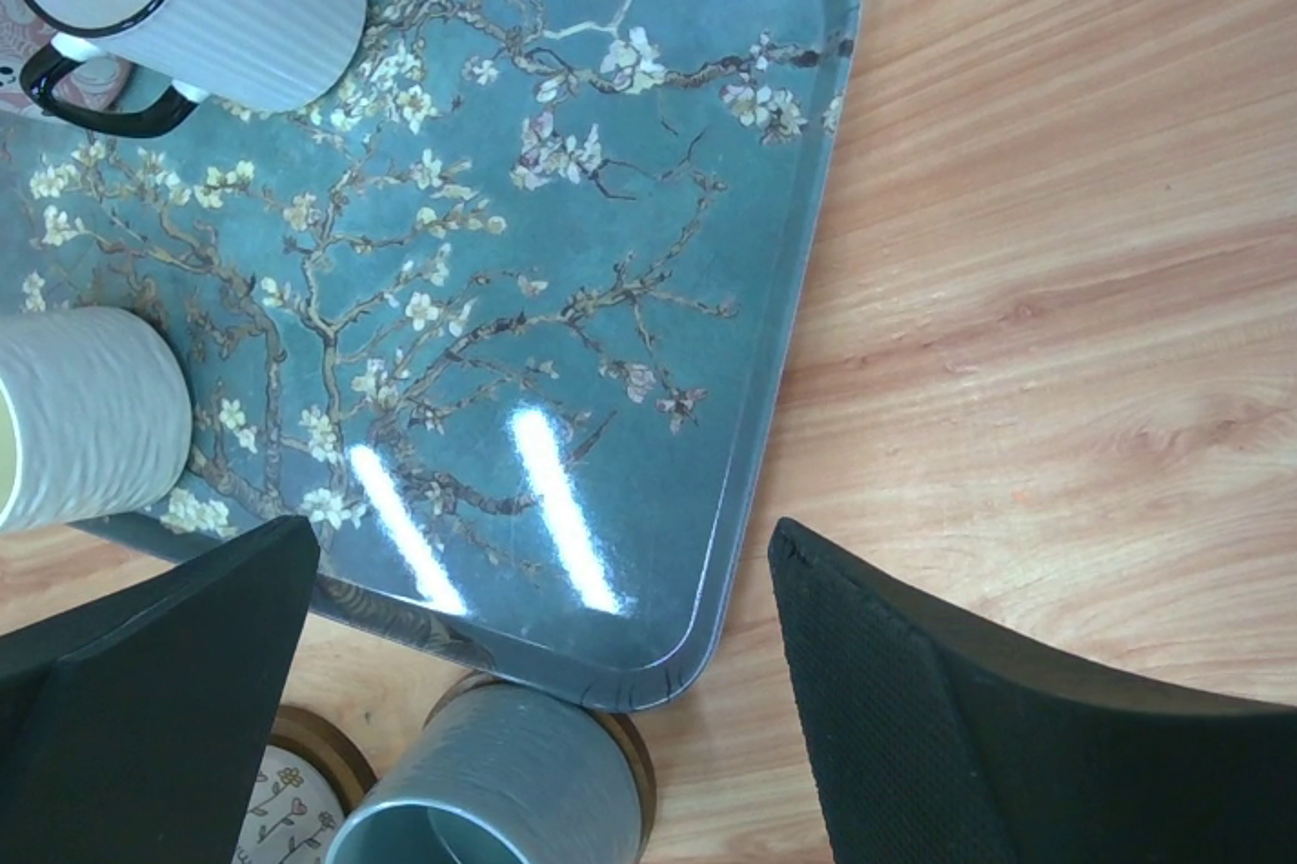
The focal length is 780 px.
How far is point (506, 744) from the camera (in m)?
0.285
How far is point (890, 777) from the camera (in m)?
0.096
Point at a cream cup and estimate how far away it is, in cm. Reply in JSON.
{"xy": [19, 446], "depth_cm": 30.0}
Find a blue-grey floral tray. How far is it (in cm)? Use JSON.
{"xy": [528, 273], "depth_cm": 31.5}
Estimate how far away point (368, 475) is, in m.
0.350
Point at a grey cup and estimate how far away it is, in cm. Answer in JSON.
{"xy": [501, 801], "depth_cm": 25.8}
